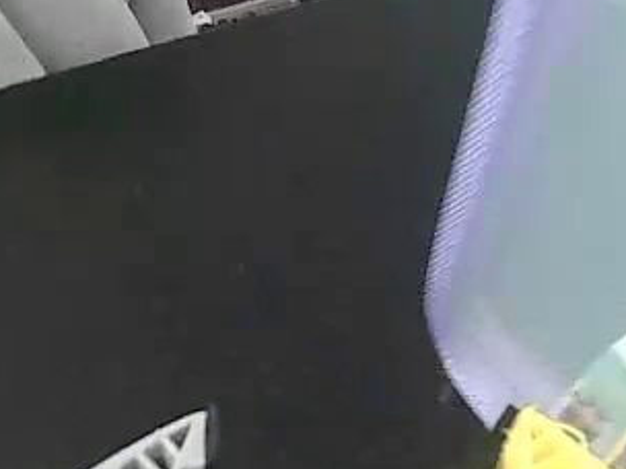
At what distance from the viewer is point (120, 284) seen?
1.278 ft

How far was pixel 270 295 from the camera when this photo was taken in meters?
0.382

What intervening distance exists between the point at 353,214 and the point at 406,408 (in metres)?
0.099

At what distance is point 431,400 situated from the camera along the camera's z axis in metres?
0.344

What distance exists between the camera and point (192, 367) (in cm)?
35.9

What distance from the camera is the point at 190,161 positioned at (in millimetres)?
440

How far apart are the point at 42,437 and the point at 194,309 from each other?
0.249 feet

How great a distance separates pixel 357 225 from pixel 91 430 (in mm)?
140

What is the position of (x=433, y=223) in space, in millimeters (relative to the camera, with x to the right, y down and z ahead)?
(52, -5, 405)

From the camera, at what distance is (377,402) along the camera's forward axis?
345 mm

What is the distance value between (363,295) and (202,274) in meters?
0.068

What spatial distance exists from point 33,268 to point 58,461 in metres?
0.096

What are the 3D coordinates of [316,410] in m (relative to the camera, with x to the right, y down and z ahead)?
(0.001, 0.064, 0.344)

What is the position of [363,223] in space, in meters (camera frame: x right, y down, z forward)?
(0.022, -0.005, 0.407)

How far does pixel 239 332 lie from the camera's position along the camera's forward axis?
370 mm

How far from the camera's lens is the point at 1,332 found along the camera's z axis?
377mm

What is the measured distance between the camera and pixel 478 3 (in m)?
0.512
